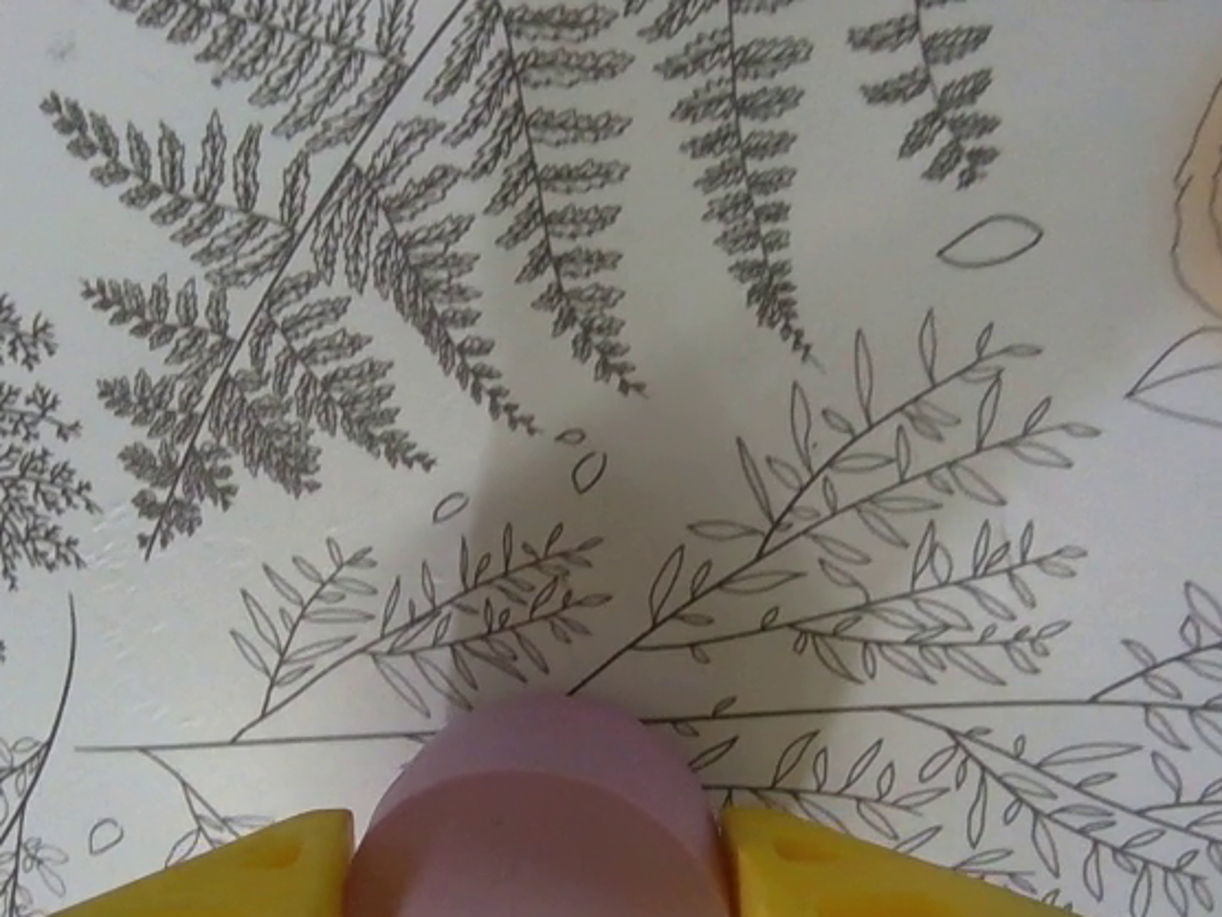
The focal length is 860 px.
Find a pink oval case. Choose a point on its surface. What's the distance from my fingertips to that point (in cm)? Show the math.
Where the fingertips would meet: pixel (536, 854), depth ≈ 9.3 cm
Pink oval case: pixel (537, 880), depth ≈ 8.0 cm
Forward = object depth - fingertip depth = 8.0 - 9.3 = -1.3 cm
Right of the fingertips ≈ 0.0 cm
Down from the fingertips ≈ -0.2 cm
Straight-line distance = sqrt(forward^2 + right^2 + down^2) = sqrt((-1.3)^2 + 0.0^2 + (-0.2)^2) = 1.3 cm
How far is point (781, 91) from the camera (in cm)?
8.5
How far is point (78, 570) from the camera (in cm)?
11.3
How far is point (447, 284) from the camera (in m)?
0.096
